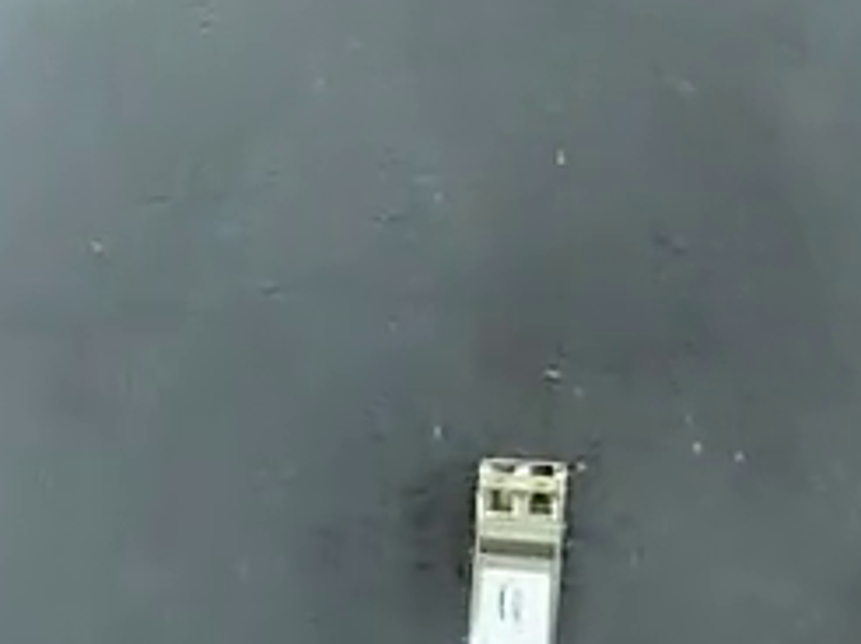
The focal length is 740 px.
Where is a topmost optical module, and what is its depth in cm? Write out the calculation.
Location: (509, 621)
Edges: (470, 622), (554, 628)
Apparent span = √((554 − 470)² + (628 − 622)²) = 84 px
Actual span ≈ 1.4 cm
Distance from the camera = focal length × actual span ÷ apparent span = 740 × 1.4 ÷ 84 = 12.3 cm
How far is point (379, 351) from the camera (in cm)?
13.0
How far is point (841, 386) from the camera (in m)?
0.119
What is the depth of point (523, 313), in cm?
12.7
